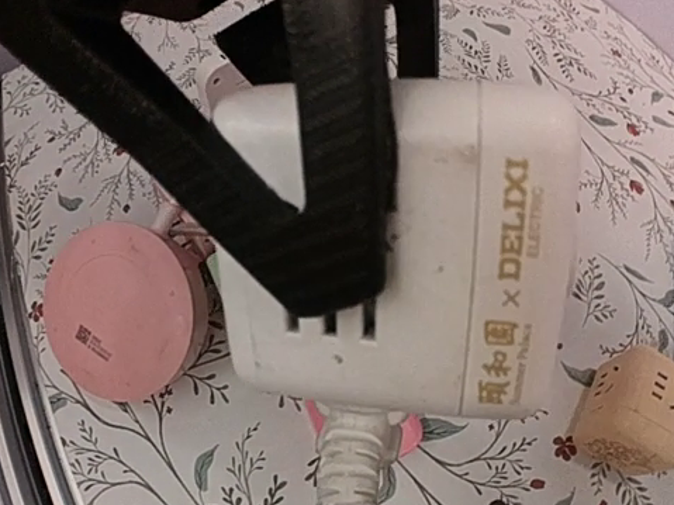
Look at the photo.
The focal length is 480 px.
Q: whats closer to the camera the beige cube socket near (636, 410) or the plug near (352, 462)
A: The plug is closer.
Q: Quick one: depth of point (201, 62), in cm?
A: It's roughly 41.1 centimetres from the lens.
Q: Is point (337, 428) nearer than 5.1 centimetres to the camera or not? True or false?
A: false
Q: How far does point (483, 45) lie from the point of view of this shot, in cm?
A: Around 43.2 centimetres.
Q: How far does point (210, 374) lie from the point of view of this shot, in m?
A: The depth is 0.276 metres.
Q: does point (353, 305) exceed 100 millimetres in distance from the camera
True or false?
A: false
